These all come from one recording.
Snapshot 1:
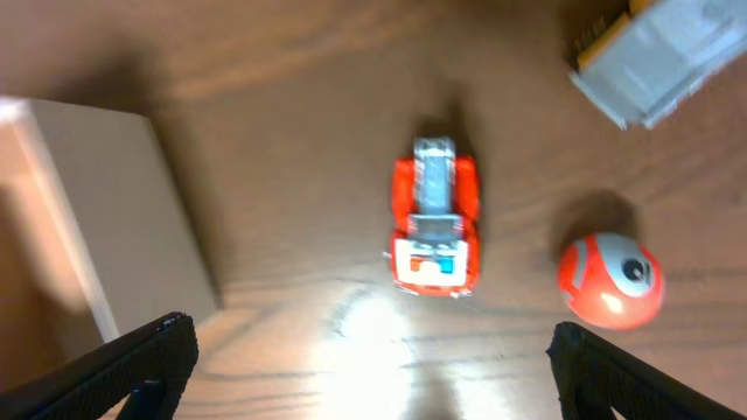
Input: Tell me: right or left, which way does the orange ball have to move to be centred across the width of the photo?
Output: left
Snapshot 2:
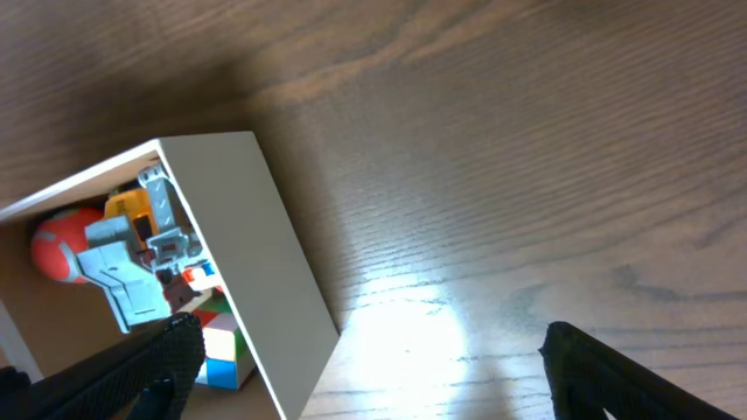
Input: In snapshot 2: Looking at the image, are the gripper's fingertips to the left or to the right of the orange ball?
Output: right
